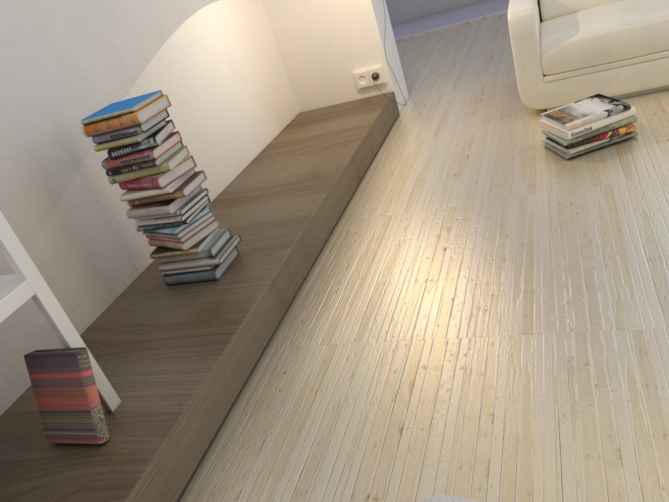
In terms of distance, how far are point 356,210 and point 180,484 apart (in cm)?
158

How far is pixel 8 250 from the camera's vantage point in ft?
4.67

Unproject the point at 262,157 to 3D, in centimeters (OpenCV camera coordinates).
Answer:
(-43, -56, 345)

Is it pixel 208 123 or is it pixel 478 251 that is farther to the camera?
pixel 208 123

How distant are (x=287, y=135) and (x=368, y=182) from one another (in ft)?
2.96

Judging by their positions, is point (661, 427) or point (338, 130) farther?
point (338, 130)

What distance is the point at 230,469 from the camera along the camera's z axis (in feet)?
5.14

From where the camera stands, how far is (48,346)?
2026mm

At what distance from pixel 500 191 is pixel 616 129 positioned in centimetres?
58

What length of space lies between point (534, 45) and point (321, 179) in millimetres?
1293

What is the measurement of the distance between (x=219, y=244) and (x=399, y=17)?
5.80 meters

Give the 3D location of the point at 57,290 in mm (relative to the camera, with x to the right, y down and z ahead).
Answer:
(-999, 142, 2087)

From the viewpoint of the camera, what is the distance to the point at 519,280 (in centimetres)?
191

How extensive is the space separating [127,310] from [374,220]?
112 cm

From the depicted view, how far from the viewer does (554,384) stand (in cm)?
148

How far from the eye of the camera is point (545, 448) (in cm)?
133

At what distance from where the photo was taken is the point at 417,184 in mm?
2832

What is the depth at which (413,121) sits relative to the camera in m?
3.70

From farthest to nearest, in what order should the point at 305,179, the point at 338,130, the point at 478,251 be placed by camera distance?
the point at 338,130 > the point at 305,179 > the point at 478,251

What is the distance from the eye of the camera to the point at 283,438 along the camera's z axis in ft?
5.27

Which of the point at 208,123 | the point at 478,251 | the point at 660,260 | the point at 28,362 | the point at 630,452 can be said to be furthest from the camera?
the point at 208,123

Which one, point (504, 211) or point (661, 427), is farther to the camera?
point (504, 211)

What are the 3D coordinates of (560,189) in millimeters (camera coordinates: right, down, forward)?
(917, -248, 2354)
